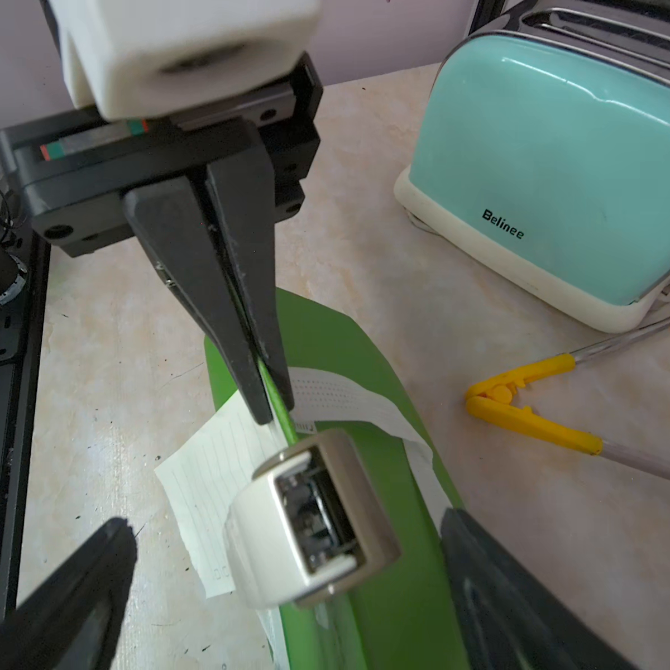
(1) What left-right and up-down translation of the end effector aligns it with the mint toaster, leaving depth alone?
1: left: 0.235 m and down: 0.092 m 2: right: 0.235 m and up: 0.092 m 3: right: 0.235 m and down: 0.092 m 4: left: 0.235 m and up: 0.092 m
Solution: 2
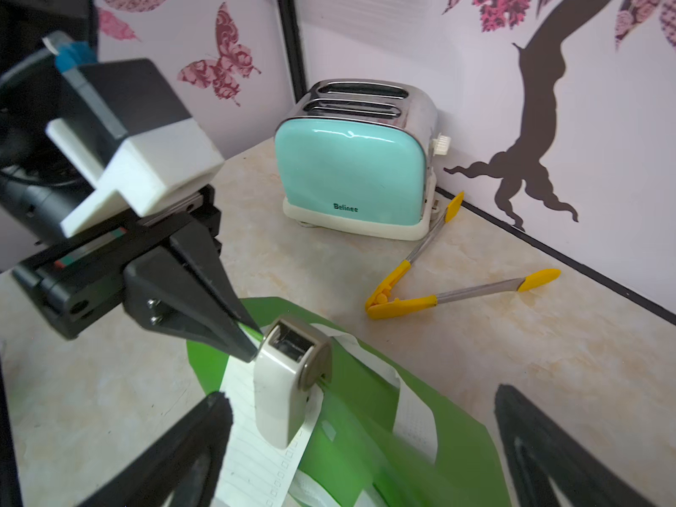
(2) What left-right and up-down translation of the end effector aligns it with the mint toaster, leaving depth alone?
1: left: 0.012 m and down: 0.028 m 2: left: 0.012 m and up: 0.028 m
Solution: 2
